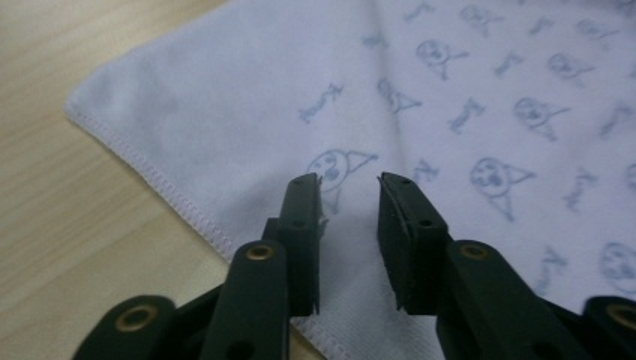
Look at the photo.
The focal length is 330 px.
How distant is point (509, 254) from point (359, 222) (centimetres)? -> approximately 5.9 centimetres
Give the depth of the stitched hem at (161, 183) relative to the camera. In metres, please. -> approximately 0.109 metres
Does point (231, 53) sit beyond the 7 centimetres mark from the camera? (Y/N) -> Y
